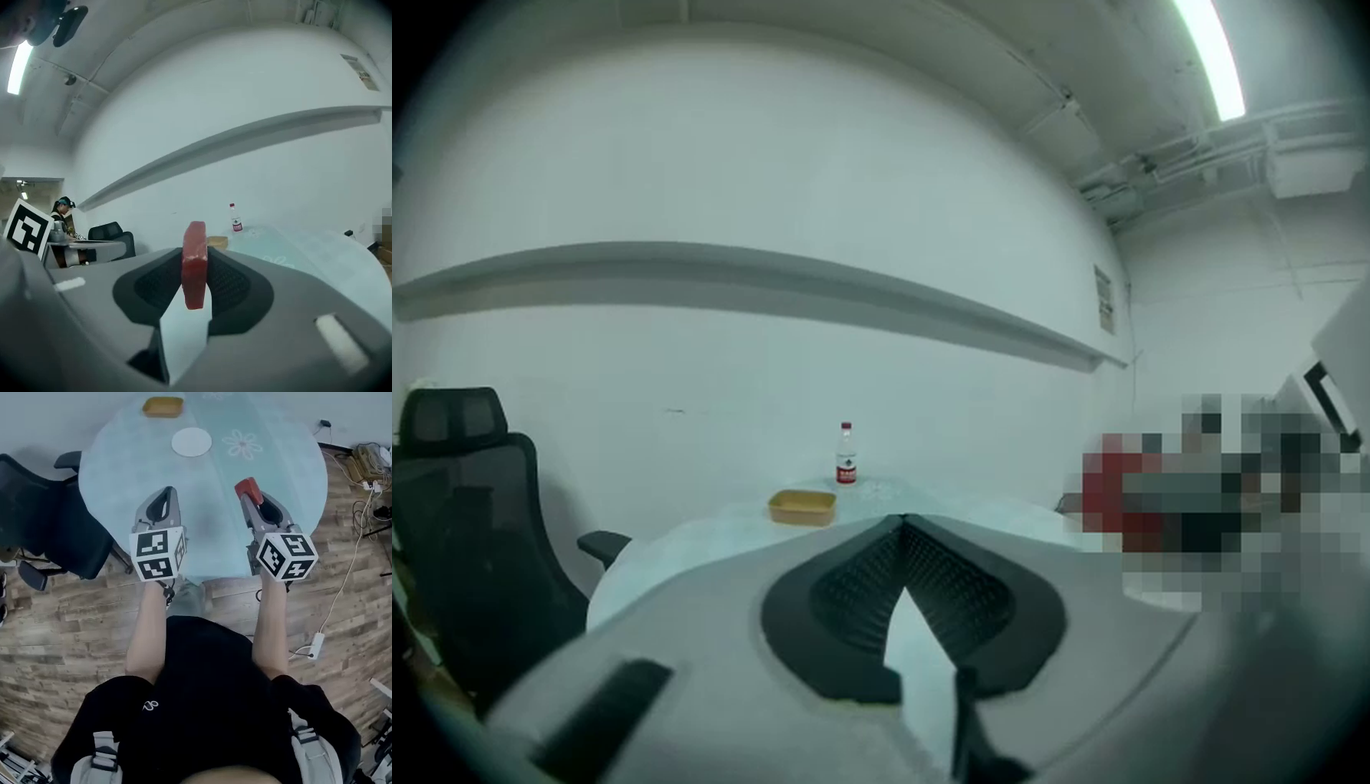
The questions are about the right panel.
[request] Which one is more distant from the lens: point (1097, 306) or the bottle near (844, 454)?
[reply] Point (1097, 306) is further away.
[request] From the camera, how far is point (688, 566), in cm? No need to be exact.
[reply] The camera is 34 cm from point (688, 566).
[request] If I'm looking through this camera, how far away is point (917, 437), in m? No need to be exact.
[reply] Point (917, 437) sits about 1.08 m away.
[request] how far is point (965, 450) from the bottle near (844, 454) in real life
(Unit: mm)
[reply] Looks like 686 mm.
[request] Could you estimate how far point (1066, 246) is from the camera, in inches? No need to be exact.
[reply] Its depth is about 56 in.
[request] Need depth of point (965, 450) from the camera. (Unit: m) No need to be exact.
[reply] Looks like 1.19 m.
